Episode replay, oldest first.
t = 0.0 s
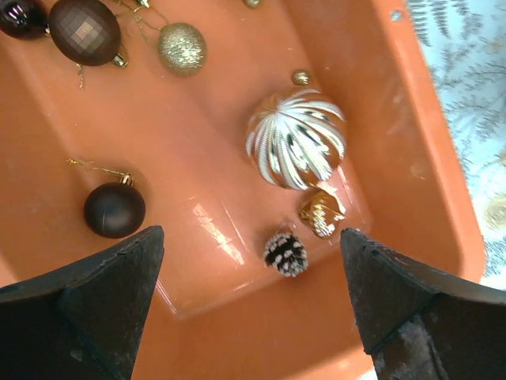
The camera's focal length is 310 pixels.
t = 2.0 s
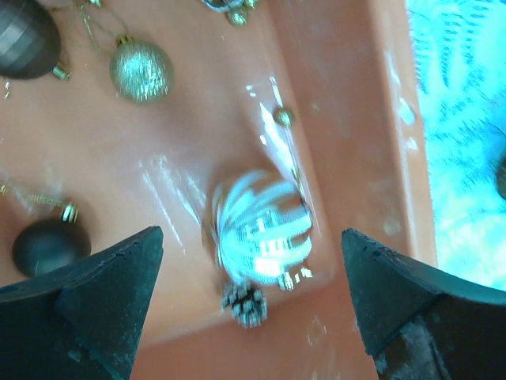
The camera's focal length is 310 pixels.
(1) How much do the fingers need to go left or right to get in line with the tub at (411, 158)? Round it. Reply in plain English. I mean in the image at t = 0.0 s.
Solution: Measured left/right from the fingertips, the tub at (411, 158) sits 4 in right.
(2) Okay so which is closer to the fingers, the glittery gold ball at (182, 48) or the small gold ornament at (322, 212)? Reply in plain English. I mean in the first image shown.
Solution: Considering the glittery gold ball at (182, 48) and the small gold ornament at (322, 212), the one nearest the gripper tips turns out to be the small gold ornament.
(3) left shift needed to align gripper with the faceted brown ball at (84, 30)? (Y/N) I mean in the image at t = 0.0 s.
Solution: Y.
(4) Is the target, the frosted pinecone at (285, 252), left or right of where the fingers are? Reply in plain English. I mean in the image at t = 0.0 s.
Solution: To bring the tool in line with the frosted pinecone at (285, 252), nudge it right.
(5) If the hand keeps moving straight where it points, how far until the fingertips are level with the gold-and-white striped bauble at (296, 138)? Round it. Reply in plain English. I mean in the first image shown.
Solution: Along the tool axis, the gold-and-white striped bauble at (296, 138) sits beyond the tool tip by 3 in.
